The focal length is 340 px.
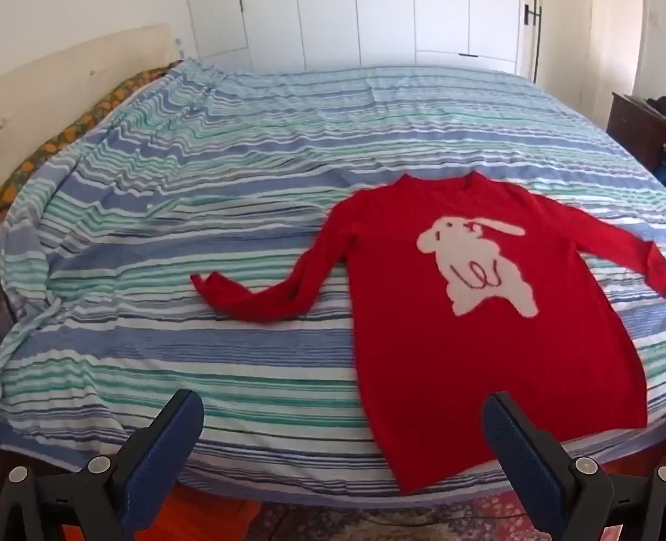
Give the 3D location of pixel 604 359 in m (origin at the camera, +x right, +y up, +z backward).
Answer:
(0.320, -0.098, -0.287)

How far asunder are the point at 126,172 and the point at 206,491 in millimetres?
714

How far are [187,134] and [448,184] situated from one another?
29.13 inches

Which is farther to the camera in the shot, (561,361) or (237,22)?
(237,22)

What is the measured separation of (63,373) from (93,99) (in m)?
0.973

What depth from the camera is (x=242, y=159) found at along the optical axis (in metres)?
0.745

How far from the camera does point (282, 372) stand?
1.114 ft

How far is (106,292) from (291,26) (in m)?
2.239

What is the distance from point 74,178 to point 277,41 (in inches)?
77.68

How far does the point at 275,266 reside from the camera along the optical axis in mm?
470

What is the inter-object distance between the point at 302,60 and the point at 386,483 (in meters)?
2.496

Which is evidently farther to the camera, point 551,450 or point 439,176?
point 439,176

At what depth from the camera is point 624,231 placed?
1.478 feet

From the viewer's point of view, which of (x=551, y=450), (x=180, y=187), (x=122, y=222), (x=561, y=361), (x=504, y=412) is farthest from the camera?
(x=180, y=187)

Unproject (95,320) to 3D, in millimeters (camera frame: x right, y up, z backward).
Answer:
(-366, -69, -419)

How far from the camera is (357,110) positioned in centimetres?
95.5

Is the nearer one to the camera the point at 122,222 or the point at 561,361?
the point at 561,361

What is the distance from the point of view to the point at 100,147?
2.204 feet

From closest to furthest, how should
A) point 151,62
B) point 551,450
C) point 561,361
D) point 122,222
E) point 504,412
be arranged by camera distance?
point 551,450, point 504,412, point 561,361, point 122,222, point 151,62

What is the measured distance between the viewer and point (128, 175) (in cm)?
68.0

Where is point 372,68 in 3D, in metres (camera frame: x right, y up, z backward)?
(0.182, 0.970, -1.389)

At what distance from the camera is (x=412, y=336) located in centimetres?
35.0

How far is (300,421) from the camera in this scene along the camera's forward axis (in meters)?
0.302
